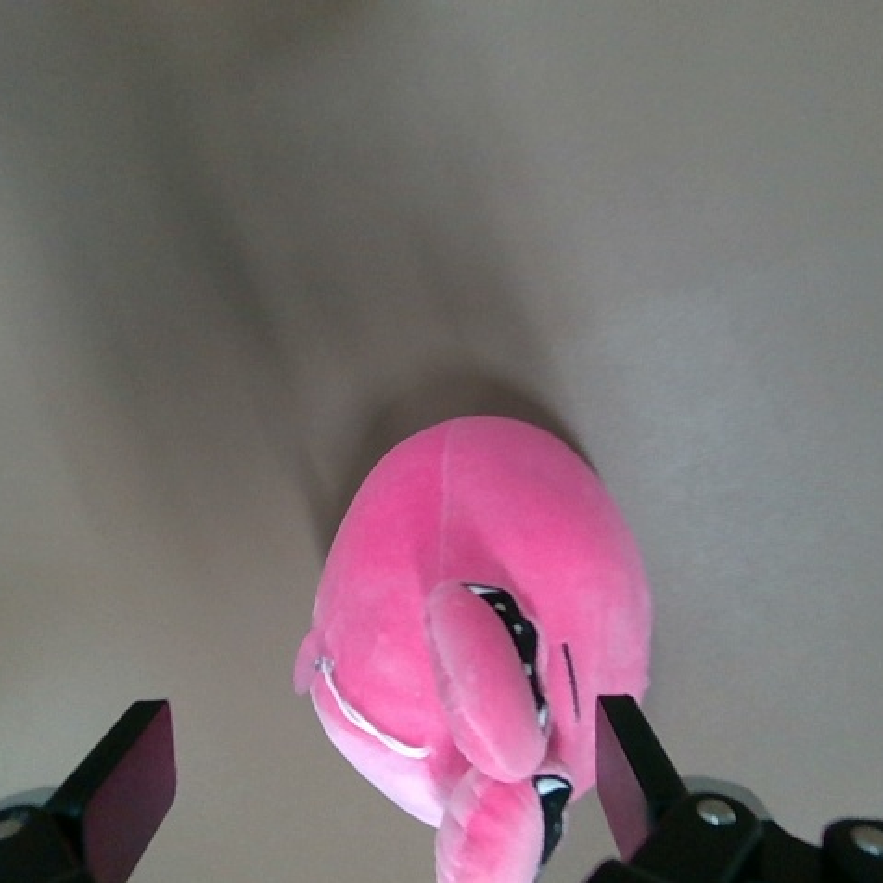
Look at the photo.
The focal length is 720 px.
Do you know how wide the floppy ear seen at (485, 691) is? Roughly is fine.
27 millimeters or so.
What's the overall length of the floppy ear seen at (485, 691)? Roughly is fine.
I'd put the floppy ear seen at (485, 691) at 62 millimeters.
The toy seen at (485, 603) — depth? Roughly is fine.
The depth is 230 millimeters.
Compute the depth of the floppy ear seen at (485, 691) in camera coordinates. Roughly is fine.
It's 211 millimeters away.
